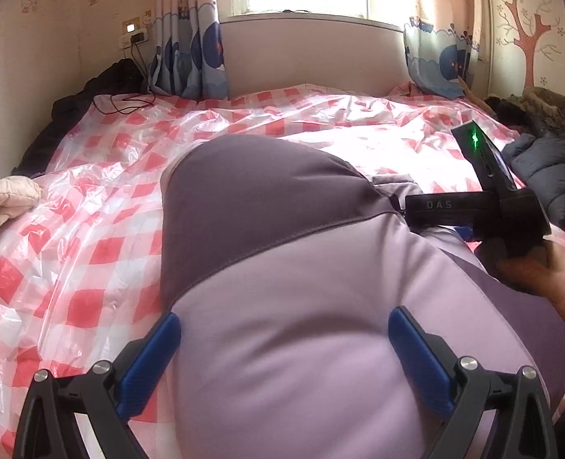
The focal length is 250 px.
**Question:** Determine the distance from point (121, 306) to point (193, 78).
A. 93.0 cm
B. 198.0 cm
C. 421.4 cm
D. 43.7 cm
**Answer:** A

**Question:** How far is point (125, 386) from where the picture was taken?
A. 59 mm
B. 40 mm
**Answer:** A

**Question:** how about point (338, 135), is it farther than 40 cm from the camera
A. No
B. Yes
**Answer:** B

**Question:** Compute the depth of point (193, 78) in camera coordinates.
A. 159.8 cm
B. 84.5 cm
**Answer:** B

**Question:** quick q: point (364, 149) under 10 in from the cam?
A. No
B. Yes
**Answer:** A

